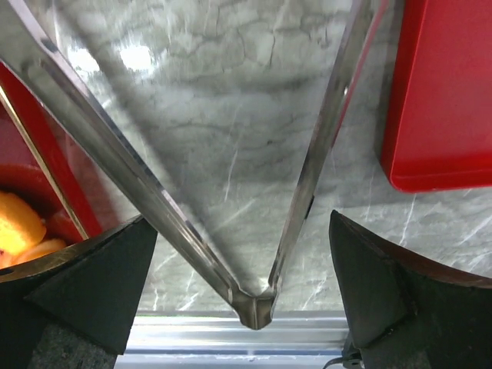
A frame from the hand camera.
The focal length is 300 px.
**Question:** How far away along the pointing direction is the small dark-red tray located at 438,134 from the gripper fingertips?
**Answer:** around 0.014 meters

**Question:** Please find the distance between the orange cookie located at 23,230 and the gripper's fingertips.
**Answer:** around 0.107 meters

**Question:** The small dark-red tray located at 438,134, left of the hand or right of it?
**Answer:** right

